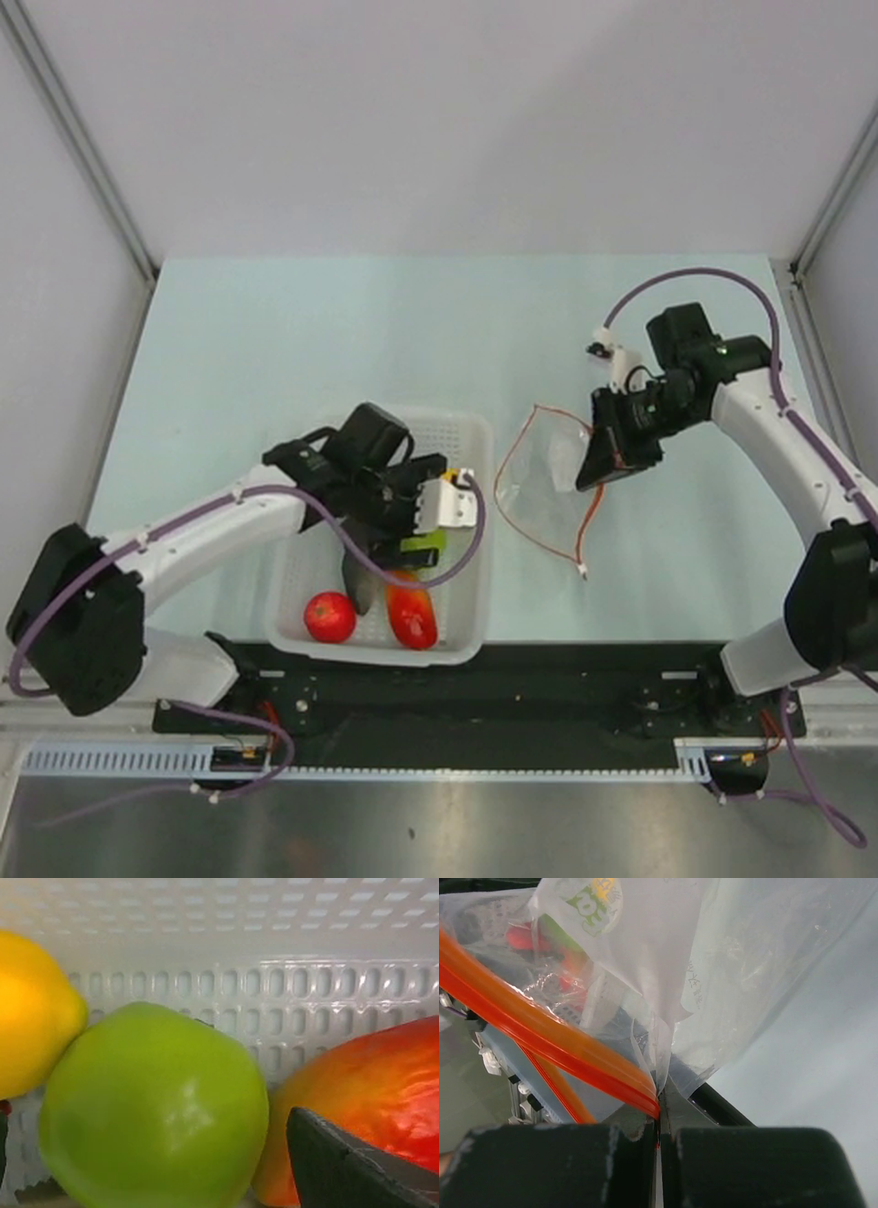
The side of the gripper that the basket at <250, 883> is on is the right.
The Euclidean distance from the gripper fingertips to the green fruit at <155, 1112> is 0.2 inches.
Along the gripper's pointing direction, the basket at <250, 883> lies ahead of the fingertips by 1.9 inches.
